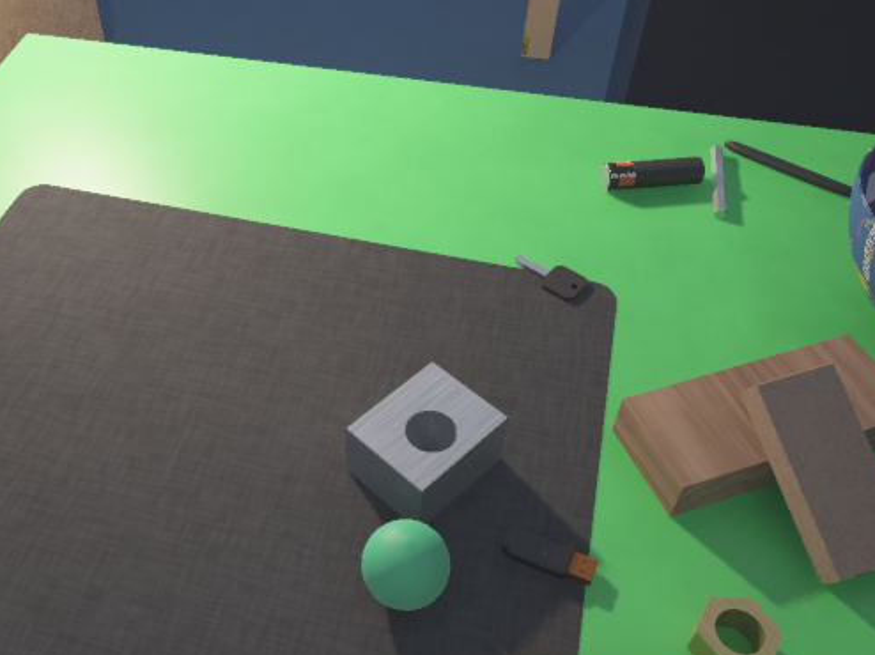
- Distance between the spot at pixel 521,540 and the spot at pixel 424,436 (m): 0.072m
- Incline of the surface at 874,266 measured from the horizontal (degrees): 73 degrees
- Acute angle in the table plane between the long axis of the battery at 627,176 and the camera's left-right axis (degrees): 10 degrees
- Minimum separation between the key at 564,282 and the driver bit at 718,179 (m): 0.111m
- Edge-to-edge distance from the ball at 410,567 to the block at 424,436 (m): 0.011m
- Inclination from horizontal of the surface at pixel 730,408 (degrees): 0 degrees
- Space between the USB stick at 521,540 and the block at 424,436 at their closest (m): 0.031m
